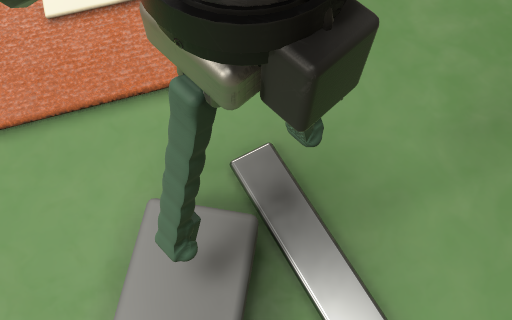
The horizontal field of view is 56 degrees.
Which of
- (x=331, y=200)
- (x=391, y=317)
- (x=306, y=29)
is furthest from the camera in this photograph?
(x=331, y=200)

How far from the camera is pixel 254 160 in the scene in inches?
18.83

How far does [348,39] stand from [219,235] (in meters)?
0.286

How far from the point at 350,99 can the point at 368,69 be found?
4.7 centimetres

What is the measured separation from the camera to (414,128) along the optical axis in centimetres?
51.0

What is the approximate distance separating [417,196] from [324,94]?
357 millimetres

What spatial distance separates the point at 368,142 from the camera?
1.644 feet

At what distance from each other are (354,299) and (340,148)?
0.506 ft

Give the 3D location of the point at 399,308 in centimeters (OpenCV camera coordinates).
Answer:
(12.8, 13.2, 42.8)

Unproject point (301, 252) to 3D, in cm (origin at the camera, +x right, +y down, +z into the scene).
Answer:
(4.2, 8.4, 43.9)

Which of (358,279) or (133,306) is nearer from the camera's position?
(133,306)

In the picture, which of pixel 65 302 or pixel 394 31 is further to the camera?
pixel 394 31

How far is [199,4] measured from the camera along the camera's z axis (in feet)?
0.420

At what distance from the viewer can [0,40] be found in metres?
0.537

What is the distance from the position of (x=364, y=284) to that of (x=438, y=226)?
9.8 centimetres

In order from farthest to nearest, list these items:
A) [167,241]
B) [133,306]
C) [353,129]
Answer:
[353,129] → [133,306] → [167,241]

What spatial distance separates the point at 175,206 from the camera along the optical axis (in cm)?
24.0

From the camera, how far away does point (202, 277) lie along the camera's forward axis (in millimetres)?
387

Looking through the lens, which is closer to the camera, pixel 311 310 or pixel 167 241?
pixel 167 241

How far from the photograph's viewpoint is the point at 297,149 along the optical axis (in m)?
0.496

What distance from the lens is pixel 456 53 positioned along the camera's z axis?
0.554 metres

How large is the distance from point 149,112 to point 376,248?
270 mm

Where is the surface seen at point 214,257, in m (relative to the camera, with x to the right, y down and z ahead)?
(-0.034, 0.080, 0.395)
